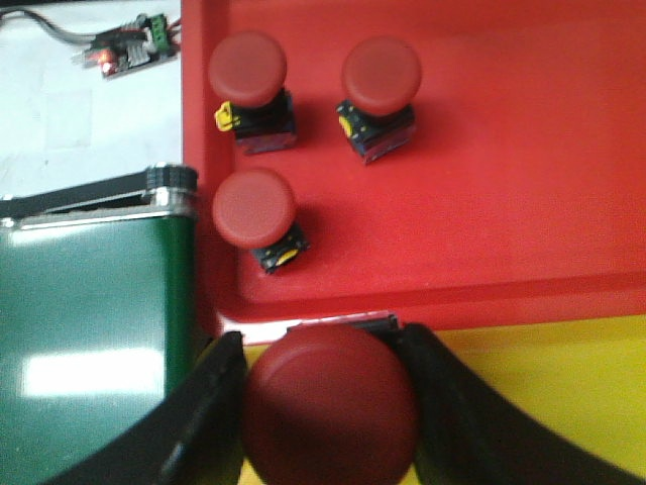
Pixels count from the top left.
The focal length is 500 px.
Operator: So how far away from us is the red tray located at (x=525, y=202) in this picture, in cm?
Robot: The camera is separated from the red tray located at (x=525, y=202) by 29.8 centimetres.
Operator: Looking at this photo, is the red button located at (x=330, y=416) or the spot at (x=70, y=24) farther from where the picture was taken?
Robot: Measured from the camera, the farther of the red button located at (x=330, y=416) and the spot at (x=70, y=24) is the spot at (x=70, y=24).
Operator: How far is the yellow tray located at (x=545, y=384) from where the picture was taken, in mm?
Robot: The depth of the yellow tray located at (x=545, y=384) is 276 millimetres.
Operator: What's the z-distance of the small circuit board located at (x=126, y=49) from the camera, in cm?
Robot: Measured from the camera, the small circuit board located at (x=126, y=49) is 33.7 centimetres away.
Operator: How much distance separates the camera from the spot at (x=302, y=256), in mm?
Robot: The depth of the spot at (x=302, y=256) is 294 millimetres.
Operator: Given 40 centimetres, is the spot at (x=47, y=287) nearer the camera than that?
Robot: yes
